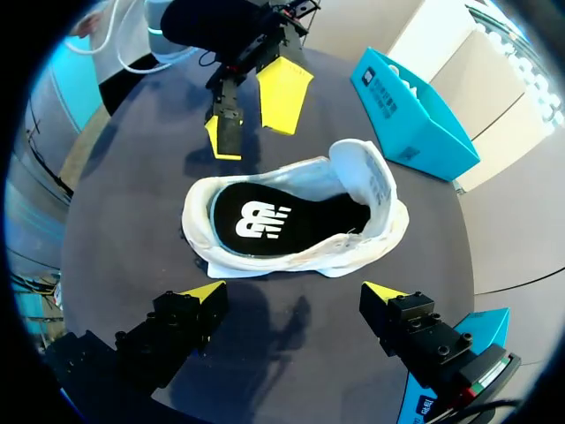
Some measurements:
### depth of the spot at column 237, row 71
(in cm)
around 12.4 cm

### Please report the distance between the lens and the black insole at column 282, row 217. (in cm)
around 16.9 cm

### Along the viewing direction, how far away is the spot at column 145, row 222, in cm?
around 19.3 cm

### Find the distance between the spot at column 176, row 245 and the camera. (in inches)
around 7.8 in

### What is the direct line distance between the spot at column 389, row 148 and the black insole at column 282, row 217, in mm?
around 309 mm

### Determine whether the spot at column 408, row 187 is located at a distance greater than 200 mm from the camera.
yes

